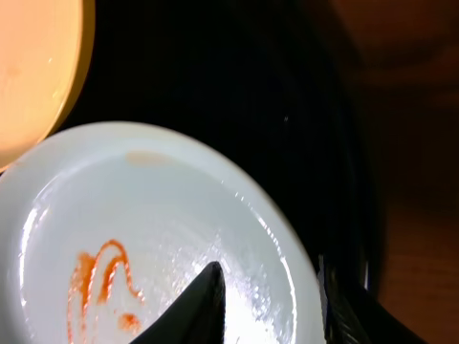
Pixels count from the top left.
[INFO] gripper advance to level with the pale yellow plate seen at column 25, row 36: 9.4 centimeters.
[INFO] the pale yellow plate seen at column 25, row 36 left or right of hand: Left.
